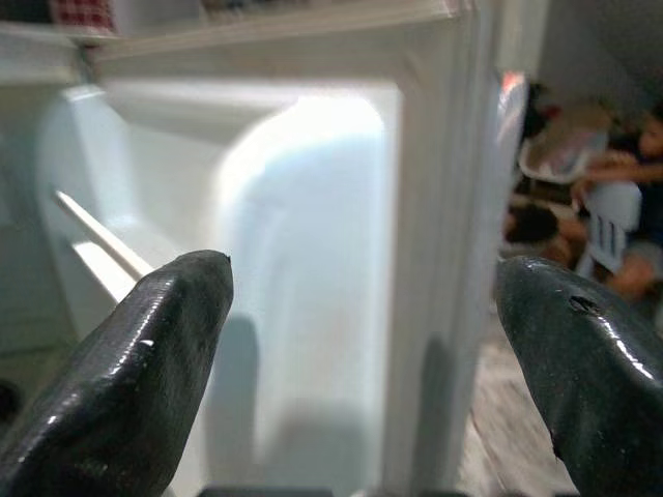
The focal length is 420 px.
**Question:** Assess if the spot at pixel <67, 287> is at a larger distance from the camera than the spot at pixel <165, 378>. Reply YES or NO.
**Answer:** YES.

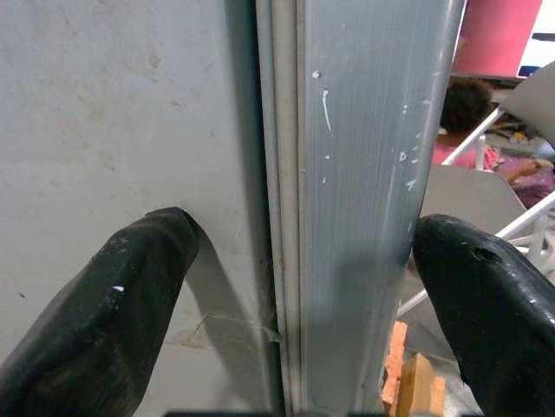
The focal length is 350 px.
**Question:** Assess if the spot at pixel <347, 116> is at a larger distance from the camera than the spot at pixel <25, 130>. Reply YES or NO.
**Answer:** NO.

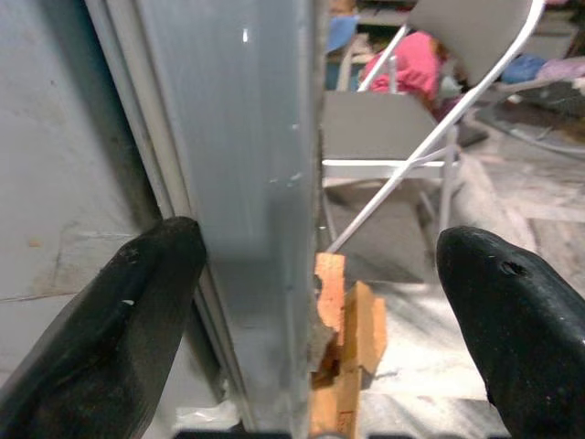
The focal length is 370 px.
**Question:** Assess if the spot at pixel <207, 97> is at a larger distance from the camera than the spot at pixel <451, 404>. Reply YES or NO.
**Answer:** NO.

